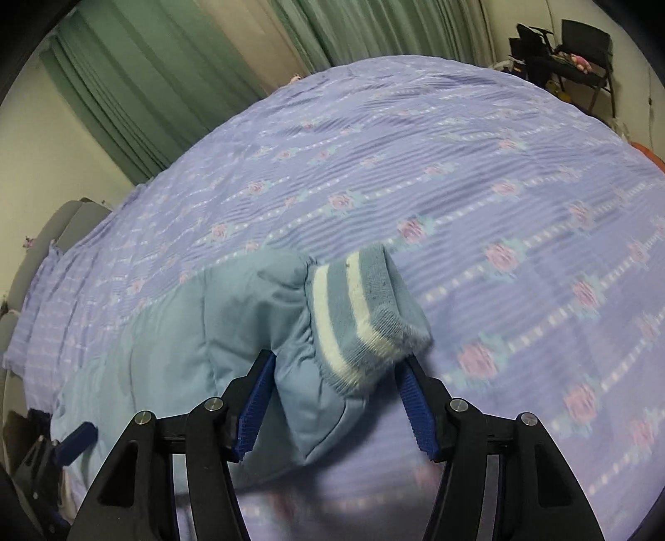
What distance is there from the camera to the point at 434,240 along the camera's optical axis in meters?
0.159

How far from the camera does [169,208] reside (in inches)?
15.14

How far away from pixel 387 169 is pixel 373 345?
0.178 metres

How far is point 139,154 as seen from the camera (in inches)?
55.75

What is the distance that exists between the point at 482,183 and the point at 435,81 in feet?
1.078

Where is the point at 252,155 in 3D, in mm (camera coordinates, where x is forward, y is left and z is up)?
(347, 129, 203)

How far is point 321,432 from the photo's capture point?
9.1 centimetres

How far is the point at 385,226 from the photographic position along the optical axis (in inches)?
7.04

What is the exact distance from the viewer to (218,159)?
0.430m

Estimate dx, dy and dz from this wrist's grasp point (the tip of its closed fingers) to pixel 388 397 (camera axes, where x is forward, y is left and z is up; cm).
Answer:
(-1.2, -2.5, -1.9)

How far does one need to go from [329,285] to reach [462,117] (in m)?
0.288

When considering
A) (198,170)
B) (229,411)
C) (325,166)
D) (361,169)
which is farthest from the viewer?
(198,170)

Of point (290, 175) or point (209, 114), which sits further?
point (209, 114)

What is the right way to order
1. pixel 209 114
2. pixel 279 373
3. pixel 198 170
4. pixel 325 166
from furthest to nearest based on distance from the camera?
pixel 209 114 > pixel 198 170 > pixel 325 166 > pixel 279 373

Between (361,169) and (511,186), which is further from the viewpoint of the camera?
(361,169)

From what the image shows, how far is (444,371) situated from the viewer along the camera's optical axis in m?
0.115

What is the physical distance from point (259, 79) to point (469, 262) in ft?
6.241

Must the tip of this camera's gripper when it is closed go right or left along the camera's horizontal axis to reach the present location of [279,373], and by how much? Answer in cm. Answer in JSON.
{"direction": "left", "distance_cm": 2.4}

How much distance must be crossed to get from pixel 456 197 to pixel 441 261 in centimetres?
6.1

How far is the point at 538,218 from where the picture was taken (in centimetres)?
13.5

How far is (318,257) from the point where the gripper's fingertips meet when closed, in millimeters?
80

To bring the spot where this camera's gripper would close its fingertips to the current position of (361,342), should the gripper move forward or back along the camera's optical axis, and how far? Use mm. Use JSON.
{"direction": "back", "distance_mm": 36}

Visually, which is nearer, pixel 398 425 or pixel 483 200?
pixel 398 425

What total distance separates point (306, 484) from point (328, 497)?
0.014m

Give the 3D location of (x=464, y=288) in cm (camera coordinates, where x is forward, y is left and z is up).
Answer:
(13.4, -7.3, -0.1)

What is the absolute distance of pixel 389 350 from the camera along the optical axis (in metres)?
0.093

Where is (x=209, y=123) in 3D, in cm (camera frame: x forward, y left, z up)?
(148.2, 96.3, 123.2)
